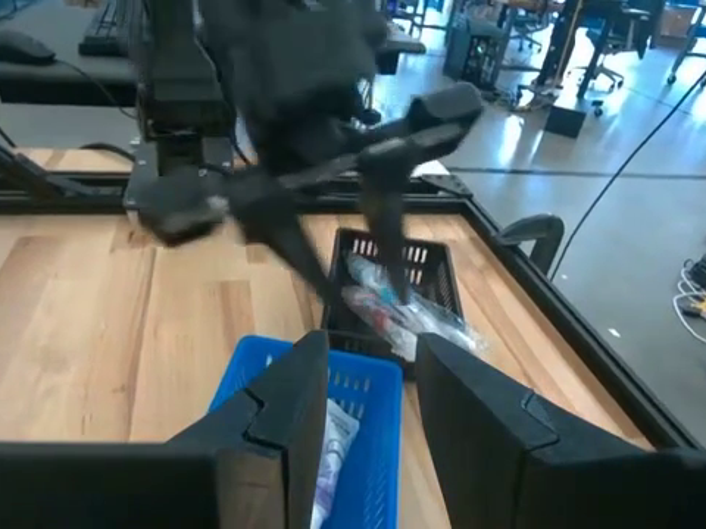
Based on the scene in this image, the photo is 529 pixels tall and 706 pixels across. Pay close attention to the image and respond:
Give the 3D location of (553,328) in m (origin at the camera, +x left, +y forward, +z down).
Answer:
(-0.200, 0.482, 0.064)

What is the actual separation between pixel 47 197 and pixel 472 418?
56.6 centimetres

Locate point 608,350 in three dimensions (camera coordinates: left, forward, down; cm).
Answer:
(-23.0, 43.7, 7.8)

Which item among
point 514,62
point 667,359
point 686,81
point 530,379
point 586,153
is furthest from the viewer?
point 686,81

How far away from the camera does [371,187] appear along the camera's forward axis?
25.2cm

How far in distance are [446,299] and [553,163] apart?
3.276 metres

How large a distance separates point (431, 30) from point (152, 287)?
551.8 centimetres

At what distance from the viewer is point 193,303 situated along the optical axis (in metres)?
0.435

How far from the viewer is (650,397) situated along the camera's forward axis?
396 millimetres

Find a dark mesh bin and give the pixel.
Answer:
[433,275]

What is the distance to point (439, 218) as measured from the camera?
2.099 feet

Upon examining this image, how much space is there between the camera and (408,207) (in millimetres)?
634

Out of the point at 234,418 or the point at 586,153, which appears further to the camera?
the point at 586,153

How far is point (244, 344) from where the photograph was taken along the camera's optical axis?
322 mm

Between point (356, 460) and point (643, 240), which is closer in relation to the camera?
point (356, 460)

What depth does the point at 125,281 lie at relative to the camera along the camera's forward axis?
0.444 metres

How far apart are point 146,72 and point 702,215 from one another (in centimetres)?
342.4

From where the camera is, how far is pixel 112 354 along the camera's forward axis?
37.1 cm
